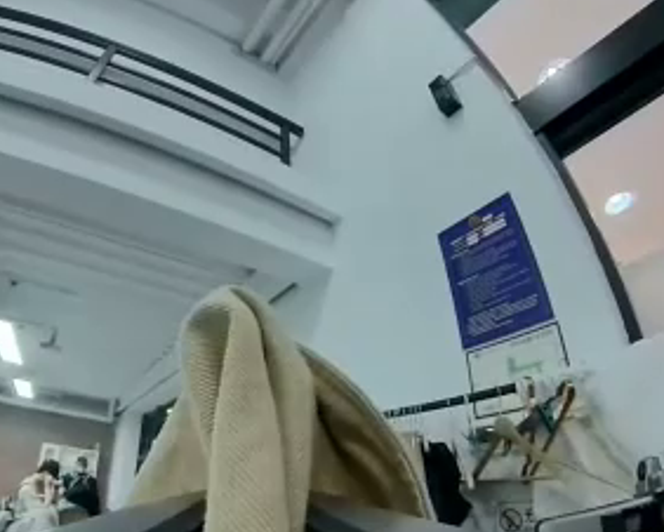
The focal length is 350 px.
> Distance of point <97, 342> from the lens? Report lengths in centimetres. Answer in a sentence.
Seen from the camera, point <97, 342> lies at a depth of 303.3 centimetres.
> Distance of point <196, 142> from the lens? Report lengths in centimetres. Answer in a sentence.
Seen from the camera, point <196, 142> lies at a depth of 148.8 centimetres.
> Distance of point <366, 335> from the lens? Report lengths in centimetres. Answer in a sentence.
Seen from the camera, point <366, 335> lies at a depth of 150.1 centimetres.
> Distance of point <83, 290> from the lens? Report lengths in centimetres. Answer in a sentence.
Seen from the camera, point <83, 290> lies at a depth of 225.5 centimetres.
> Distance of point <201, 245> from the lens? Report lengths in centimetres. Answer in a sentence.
Seen from the camera, point <201, 245> lies at a depth of 159.3 centimetres.
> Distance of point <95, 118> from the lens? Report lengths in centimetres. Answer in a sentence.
Seen from the camera, point <95, 118> lies at a depth of 123.2 centimetres.
